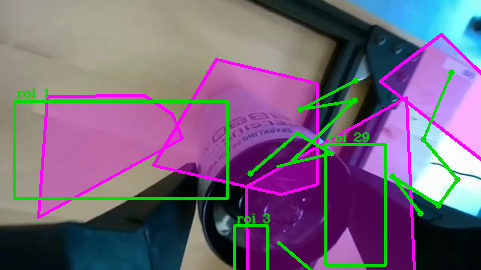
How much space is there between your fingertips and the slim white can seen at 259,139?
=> Approx. 1.3 inches.
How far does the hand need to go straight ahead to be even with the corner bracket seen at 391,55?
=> Approx. 5.1 inches.
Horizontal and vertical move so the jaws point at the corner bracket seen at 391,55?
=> 4.8 inches to the right; 1.8 inches up.
